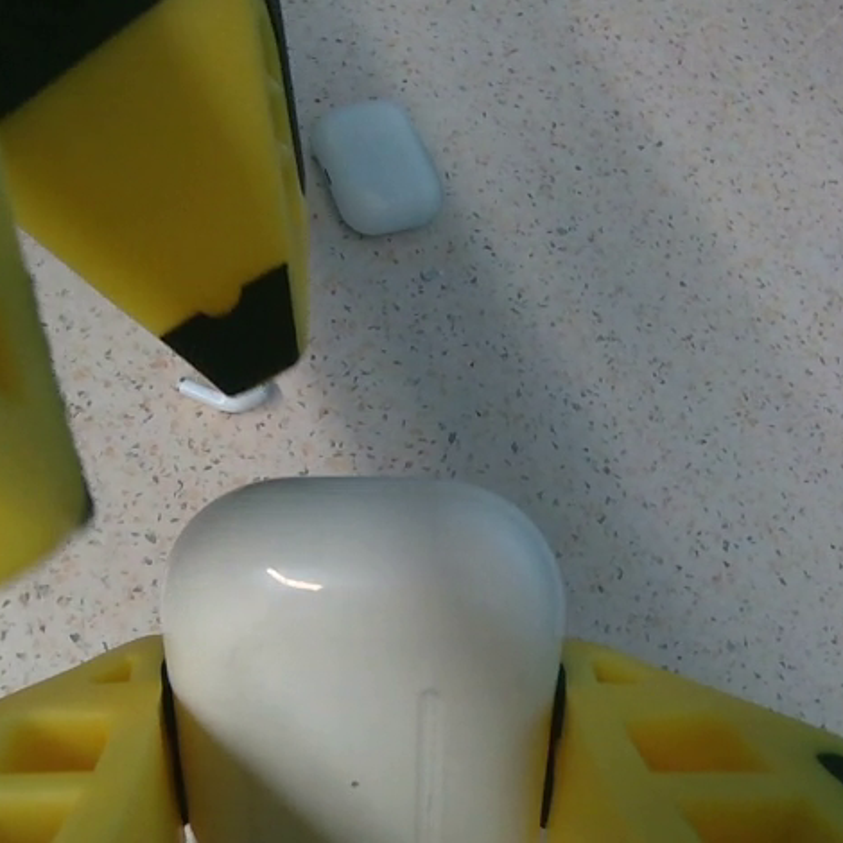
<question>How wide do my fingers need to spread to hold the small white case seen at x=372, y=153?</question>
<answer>about 4.4 centimetres</answer>
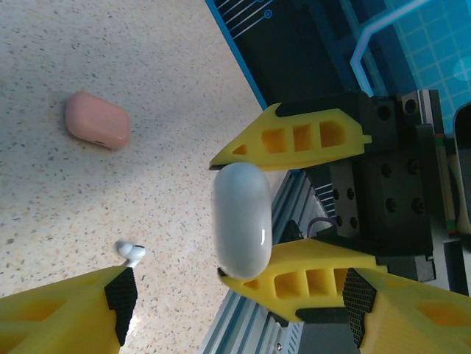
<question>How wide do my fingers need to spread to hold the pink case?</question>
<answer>about 5.8 centimetres</answer>
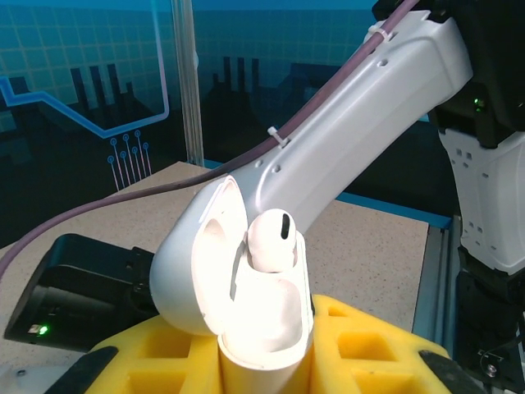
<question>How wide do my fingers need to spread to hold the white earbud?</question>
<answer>about 1.4 centimetres</answer>
